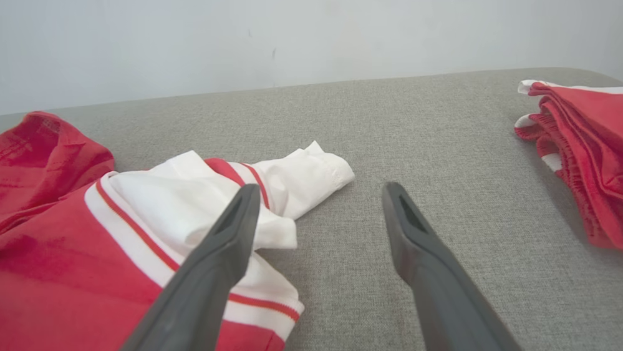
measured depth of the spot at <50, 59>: 578 mm
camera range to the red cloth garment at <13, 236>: 176 mm
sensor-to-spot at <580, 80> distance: 346 mm
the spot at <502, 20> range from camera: 462 mm
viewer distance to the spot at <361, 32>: 497 mm
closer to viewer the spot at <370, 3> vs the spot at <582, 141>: the spot at <582, 141>
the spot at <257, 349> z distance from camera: 109 mm
